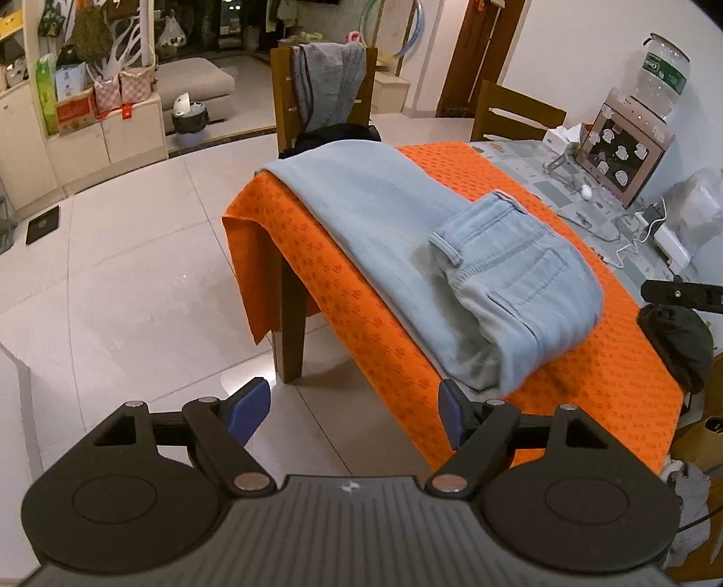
- Depth-wise, which is further back, pixel 570,305 or pixel 365,387?
- Pixel 365,387
- Depth-wise, which is further back, pixel 77,253 or pixel 255,204?
- Pixel 77,253
- Depth-wise, which is further back, pixel 135,426 or pixel 379,101?
- Pixel 379,101
- Depth estimate for pixel 569,269, please. Roughly is fine. Don't use digits.
- Three hundred seventy-three millimetres
